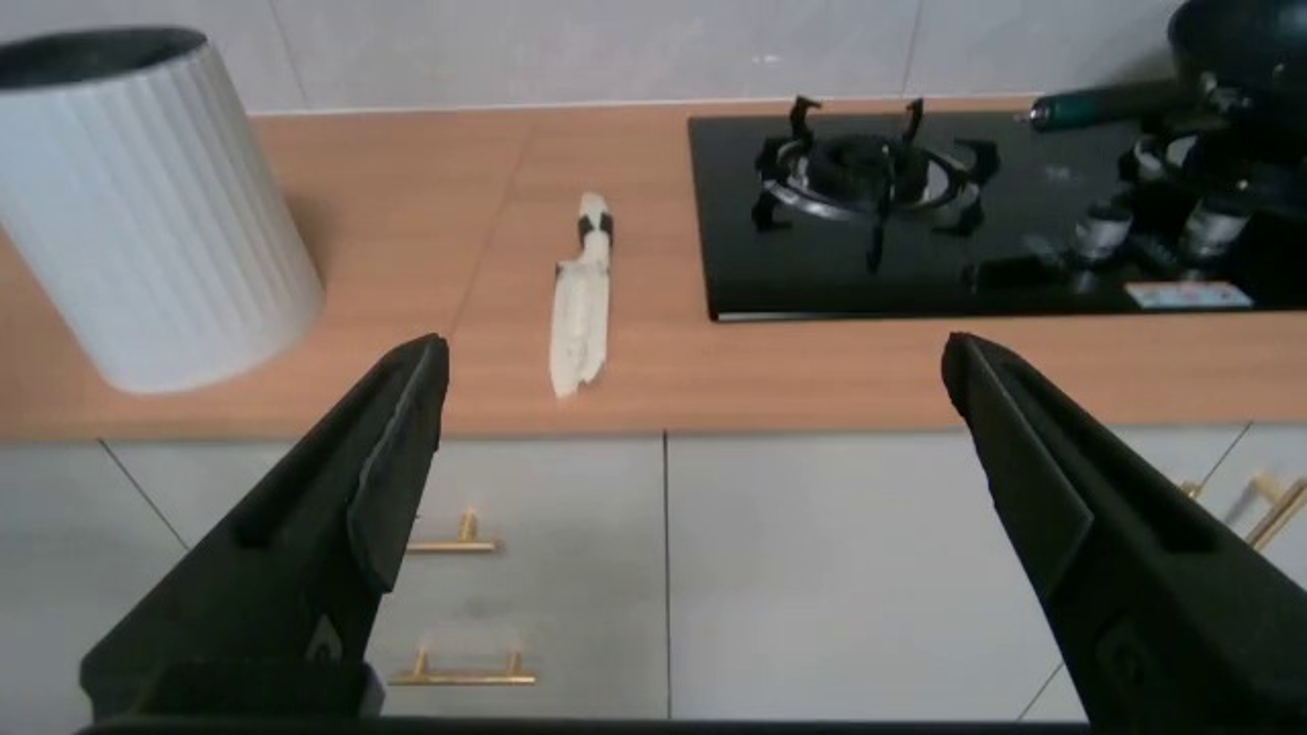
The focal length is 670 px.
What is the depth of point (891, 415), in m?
0.427
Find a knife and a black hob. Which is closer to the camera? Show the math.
Knife: pixel (583, 315), depth ≈ 48.1 cm
Black hob: pixel (960, 184), depth ≈ 63.8 cm
Compare the depths: 48.1 < 63.8
Answer: knife
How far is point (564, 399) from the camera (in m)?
0.431
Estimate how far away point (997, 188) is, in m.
0.648
